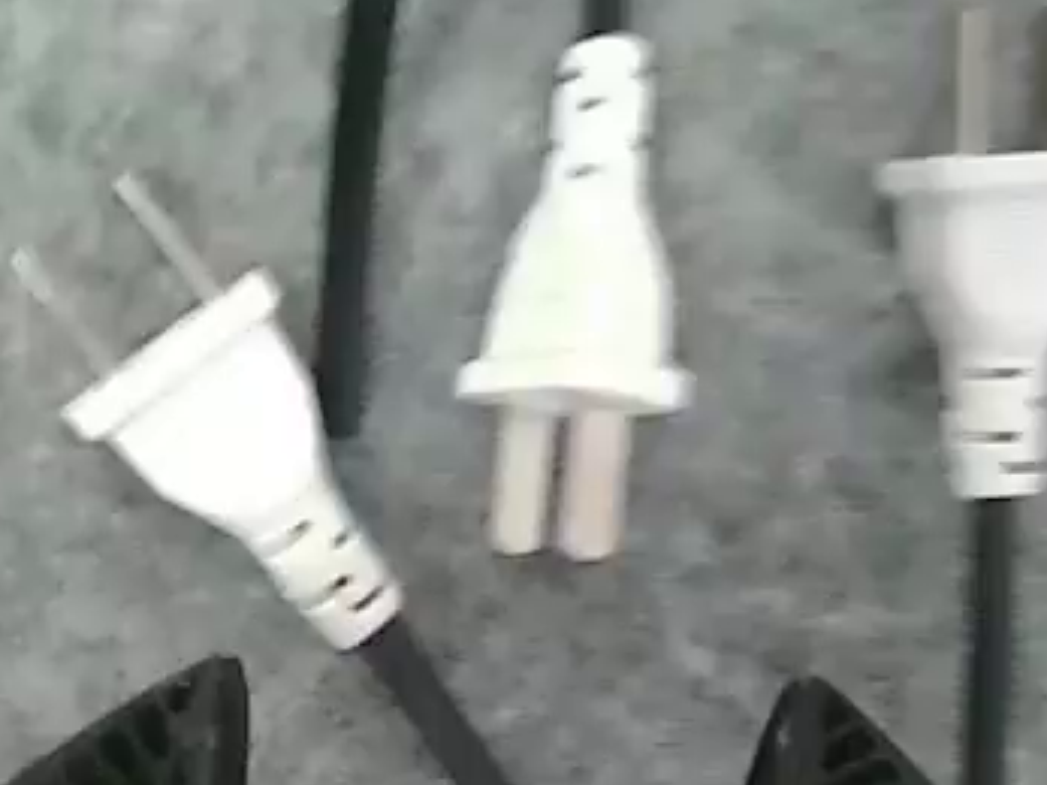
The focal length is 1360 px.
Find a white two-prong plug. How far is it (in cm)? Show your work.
Pixel: (209, 415)
Endpoints: (158, 493), (285, 339)
Apparent size = √((285 - 158)² + (493 - 339)²) = 200 px
Real size ≈ 2.0 cm
Distance = focal length · real size / apparent size = 1360 · 2.0 / 200 = 13.6 cm
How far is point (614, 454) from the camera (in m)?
0.151
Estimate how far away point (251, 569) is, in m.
0.153
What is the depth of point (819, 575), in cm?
16.8
